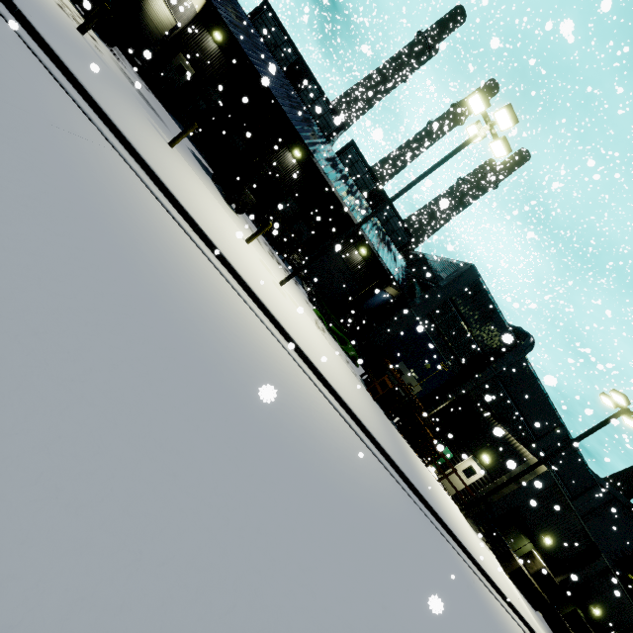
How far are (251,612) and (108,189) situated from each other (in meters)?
5.72

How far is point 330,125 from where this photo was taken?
27.6 m

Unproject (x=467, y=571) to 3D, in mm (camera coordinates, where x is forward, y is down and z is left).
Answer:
(10219, 8223, -4870)

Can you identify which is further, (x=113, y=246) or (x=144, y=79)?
(x=144, y=79)

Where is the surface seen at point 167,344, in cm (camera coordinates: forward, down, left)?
(370, 33, 174)

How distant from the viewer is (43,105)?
490 centimetres

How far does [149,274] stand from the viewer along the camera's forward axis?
440 centimetres

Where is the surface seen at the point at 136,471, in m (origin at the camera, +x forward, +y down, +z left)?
(2.34, 1.15, 1.33)

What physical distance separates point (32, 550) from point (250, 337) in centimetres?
486

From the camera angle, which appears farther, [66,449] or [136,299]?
[136,299]

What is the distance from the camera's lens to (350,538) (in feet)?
15.1

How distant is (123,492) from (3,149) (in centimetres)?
376

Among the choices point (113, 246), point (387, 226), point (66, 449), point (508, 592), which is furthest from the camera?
point (387, 226)

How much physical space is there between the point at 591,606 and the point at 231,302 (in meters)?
29.8

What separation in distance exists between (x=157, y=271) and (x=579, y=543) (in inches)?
1025

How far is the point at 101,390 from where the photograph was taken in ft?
8.26

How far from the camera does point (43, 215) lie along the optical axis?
325cm

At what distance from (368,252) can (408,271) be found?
4.04 metres

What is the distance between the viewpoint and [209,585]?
2260 mm

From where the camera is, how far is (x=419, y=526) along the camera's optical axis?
855 cm

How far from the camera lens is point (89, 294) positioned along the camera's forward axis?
3107 mm

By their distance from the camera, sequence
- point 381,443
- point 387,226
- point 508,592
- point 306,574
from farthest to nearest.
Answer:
1. point 387,226
2. point 508,592
3. point 381,443
4. point 306,574
